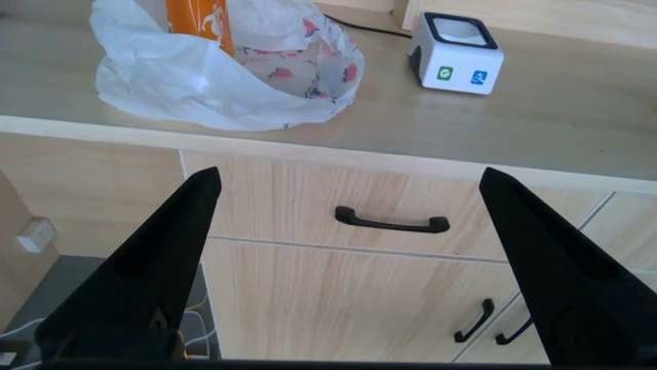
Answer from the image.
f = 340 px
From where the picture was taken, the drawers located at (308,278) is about 47 centimeters away.
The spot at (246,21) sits 47 centimeters from the camera.
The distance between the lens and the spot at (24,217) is 104 centimeters.
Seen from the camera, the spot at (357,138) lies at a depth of 34 centimeters.
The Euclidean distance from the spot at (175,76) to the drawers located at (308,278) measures 31 centimeters.
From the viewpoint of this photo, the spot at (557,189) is 35 centimeters away.
